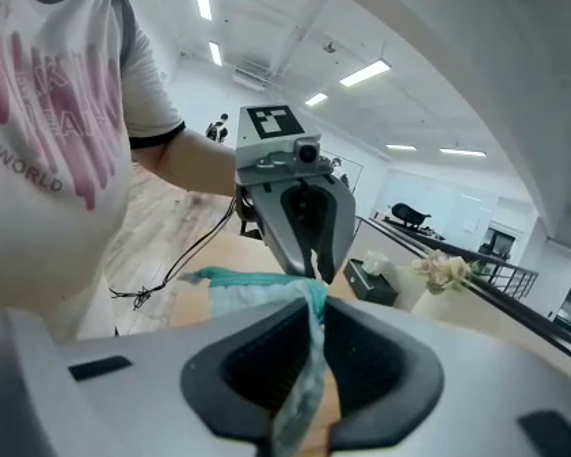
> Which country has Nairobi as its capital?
Nairobi is the capital of Kenya.
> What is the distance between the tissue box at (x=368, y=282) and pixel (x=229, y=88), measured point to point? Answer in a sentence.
From the tissue box at (x=368, y=282) to pixel (x=229, y=88) it is 585 cm.
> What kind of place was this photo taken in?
A large, bright indoor room
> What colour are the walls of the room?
The walls are white.
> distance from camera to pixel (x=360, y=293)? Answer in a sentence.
The range from the camera to pixel (x=360, y=293) is 75 cm.
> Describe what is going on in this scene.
Two grippers, one at the bottom edge and one facing it, are close to a piece of thin fabric above a table. A person in a printed T-shirt stands on the left with an arm reaching toward the far gripper. Behind them is a bright room with ceiling lights, a railing and some flowers.
